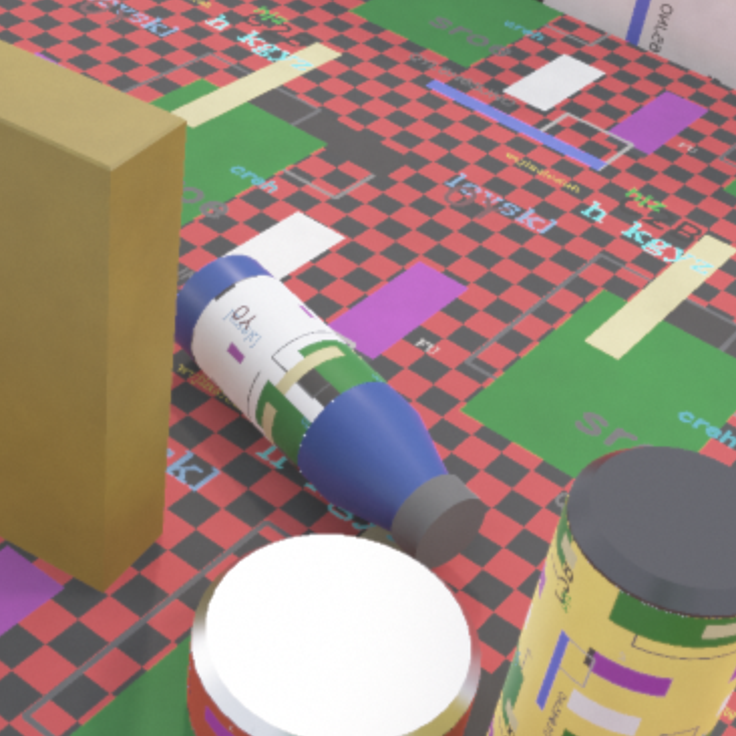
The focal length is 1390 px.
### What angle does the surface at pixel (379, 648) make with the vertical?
90 deg

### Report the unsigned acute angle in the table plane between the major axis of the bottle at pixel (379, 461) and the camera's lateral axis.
52 deg

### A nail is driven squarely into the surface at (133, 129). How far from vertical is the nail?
0 deg

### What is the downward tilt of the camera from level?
39 deg

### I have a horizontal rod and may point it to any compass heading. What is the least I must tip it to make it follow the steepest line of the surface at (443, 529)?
89 deg

